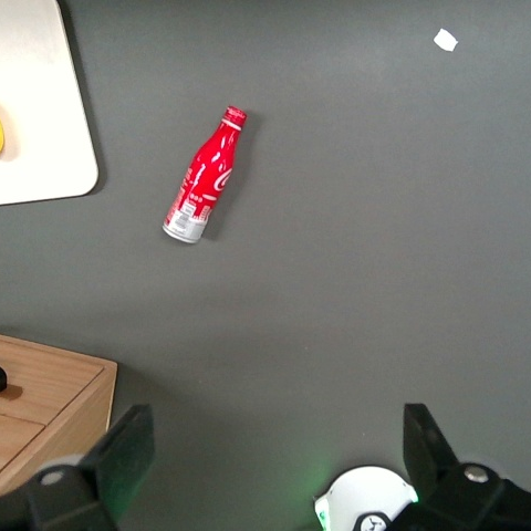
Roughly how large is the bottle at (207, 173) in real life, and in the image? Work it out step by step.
Actual size ≈ 18.8 cm
Edge pixels: (177, 238), (238, 109)
Size in the image = √((238 − 177)² + (238 − 109)²) = 143 px
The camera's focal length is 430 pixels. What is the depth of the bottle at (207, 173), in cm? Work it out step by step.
Distance from the camera = focal length × actual size ÷ size in the image = 430 × 18.8 ÷ 143 = 56.5 cm
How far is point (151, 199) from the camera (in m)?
0.609
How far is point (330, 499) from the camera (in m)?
0.716
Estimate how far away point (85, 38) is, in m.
0.552
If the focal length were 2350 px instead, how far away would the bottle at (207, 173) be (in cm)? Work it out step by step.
Distance from the camera = focal length × actual size ÷ size in the image = 2350 × 18.8 ÷ 143 = 309.0 cm
